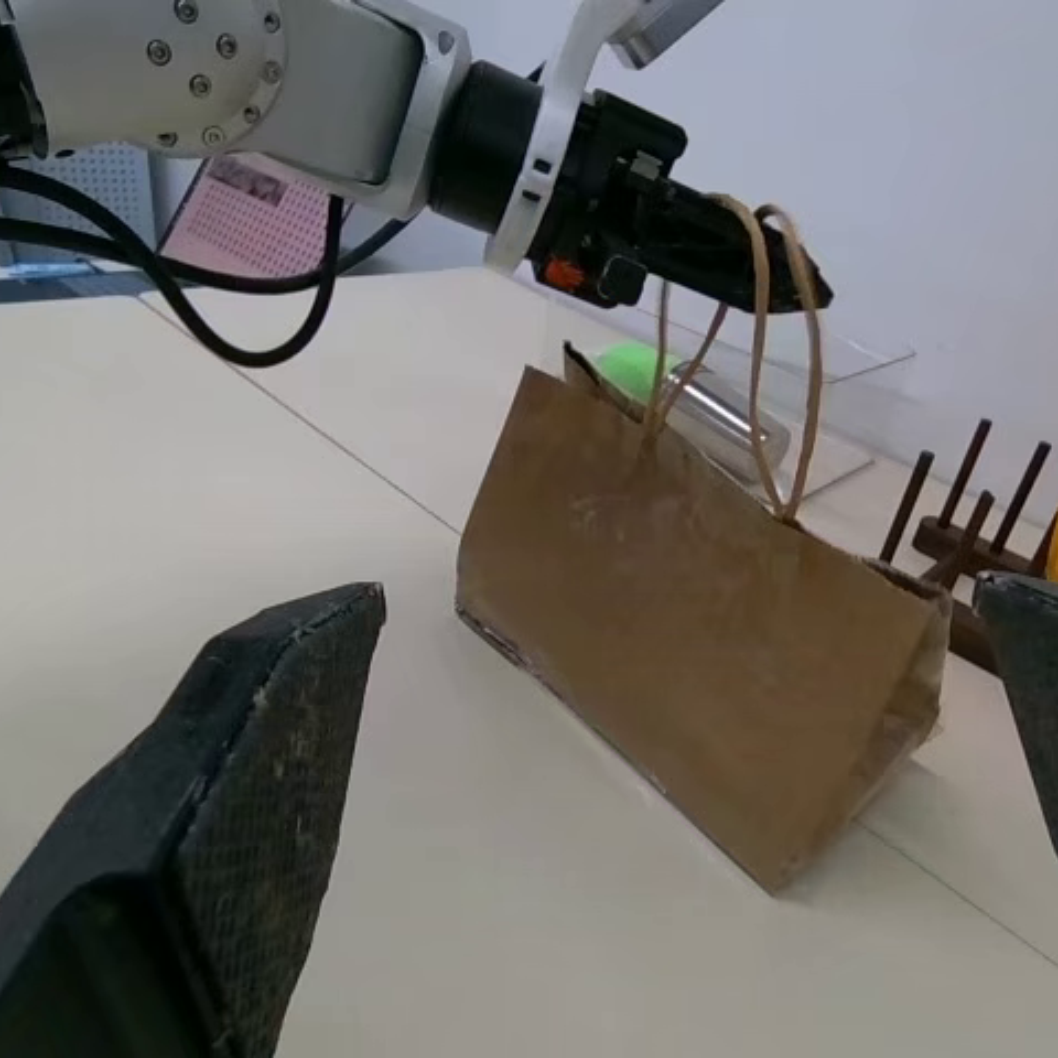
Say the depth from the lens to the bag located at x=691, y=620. roughly 31.3 centimetres
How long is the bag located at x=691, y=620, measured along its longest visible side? roughly 19.8 centimetres
